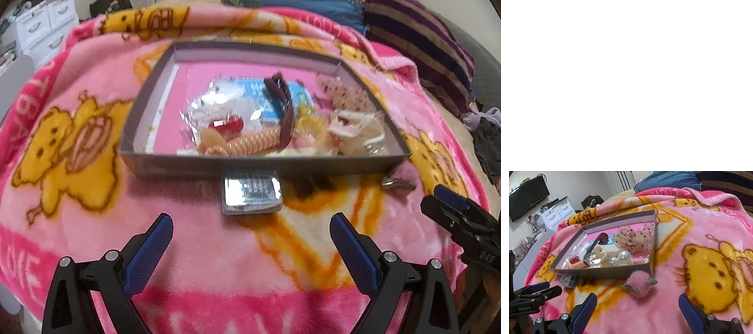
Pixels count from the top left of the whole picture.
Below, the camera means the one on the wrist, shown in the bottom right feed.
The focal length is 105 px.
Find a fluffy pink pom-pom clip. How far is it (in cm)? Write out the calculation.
Pixel: (638, 284)
Edges: (630, 275), (648, 292)
Span in the image = sqrt((648 - 630)^2 + (292 - 275)^2) = 25 px
Real span ≈ 3.6 cm
Depth = focal length * real span / span in the image = 105 * 3.6 / 25 = 15.1 cm
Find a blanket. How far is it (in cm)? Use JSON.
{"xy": [715, 239], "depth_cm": 18.8}
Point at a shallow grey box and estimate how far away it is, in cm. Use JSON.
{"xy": [608, 273], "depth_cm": 18.1}
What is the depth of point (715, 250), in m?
0.17
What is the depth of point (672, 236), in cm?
24.0
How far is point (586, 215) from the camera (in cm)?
46.3
